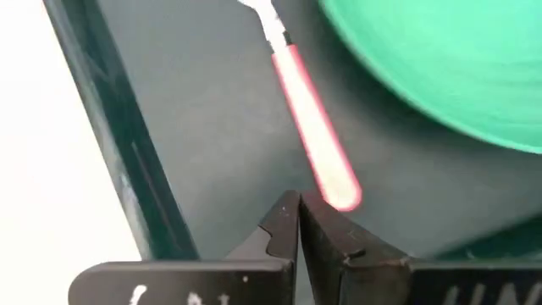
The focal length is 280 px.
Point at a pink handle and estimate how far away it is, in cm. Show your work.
Position in the image: (340, 186)
Edge pixels: (278, 50), (349, 209)
Apparent size = √((349 − 278)² + (209 − 50)²) = 174 px
Physical size ≈ 10.1 cm
Depth = focal length × physical size ÷ apparent size = 280 × 10.1 ÷ 174 = 16.3 cm
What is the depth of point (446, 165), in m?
0.157
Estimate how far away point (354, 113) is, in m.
0.159
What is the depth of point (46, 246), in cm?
16.7
